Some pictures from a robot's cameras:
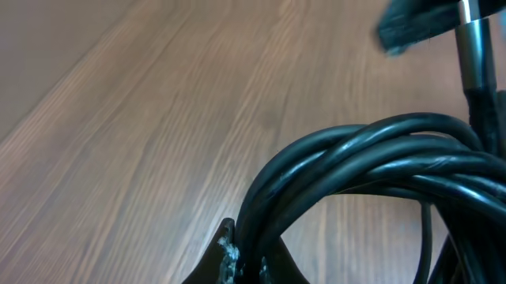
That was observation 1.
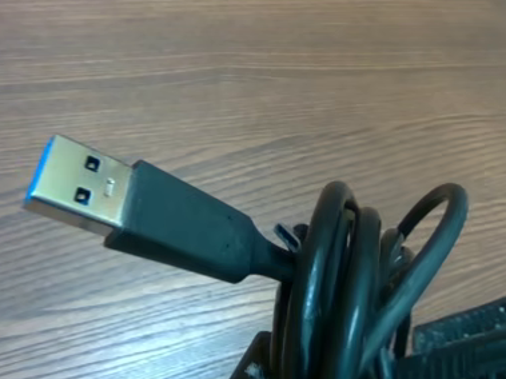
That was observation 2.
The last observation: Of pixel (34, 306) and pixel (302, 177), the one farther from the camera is pixel (302, 177).
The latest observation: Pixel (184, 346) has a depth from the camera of 13.1 in.
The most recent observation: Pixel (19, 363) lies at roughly 12.2 in from the camera.
